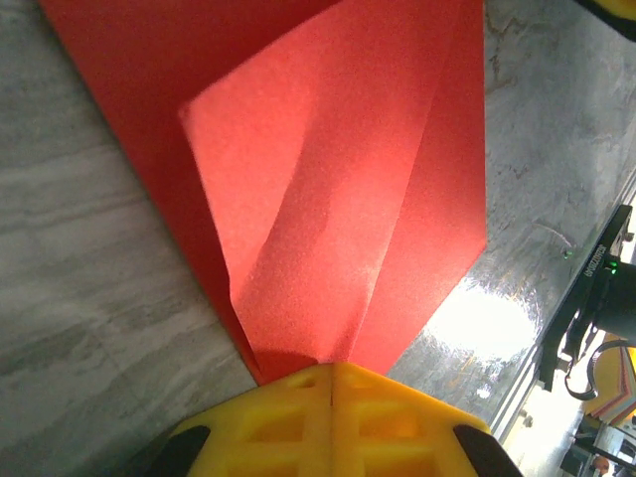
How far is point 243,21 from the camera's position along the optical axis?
0.182 ft

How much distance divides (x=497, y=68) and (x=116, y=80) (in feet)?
0.358

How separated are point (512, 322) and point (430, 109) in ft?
0.498

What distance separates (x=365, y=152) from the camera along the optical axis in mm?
82

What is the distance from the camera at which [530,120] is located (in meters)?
0.146

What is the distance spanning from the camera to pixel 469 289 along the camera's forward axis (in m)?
0.148

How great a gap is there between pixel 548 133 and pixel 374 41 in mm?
126

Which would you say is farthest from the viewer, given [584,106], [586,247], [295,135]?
[586,247]

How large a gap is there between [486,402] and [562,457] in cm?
60.3

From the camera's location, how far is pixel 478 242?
0.458ft

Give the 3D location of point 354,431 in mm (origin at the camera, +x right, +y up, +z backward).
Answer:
(5, -30, -61)

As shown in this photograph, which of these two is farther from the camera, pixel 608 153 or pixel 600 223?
pixel 600 223

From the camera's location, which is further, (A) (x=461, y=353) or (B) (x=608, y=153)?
(B) (x=608, y=153)

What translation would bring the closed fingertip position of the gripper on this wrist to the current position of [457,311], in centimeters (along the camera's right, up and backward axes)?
(4.9, 0.8, -5.1)

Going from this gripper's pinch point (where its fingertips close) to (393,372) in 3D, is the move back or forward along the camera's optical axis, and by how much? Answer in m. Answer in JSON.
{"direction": "forward", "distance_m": 0.027}

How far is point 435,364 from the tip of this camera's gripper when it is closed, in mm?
65

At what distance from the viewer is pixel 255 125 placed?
0.061m

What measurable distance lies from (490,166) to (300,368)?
93 mm

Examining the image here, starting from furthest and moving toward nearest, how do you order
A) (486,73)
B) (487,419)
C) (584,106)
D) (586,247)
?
(586,247), (487,419), (584,106), (486,73)

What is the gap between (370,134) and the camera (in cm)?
8.1

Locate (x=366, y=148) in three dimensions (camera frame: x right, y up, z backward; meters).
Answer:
(0.009, 0.019, -0.082)

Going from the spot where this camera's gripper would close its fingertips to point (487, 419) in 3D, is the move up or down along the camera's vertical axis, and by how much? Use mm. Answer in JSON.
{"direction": "down", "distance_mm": 69}

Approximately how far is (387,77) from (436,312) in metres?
0.081

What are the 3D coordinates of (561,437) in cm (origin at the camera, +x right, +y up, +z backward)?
(34.4, -28.6, -55.4)

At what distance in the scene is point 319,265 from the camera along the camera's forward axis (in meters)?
0.081

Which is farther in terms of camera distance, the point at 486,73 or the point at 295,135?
the point at 486,73

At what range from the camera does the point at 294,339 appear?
80 millimetres
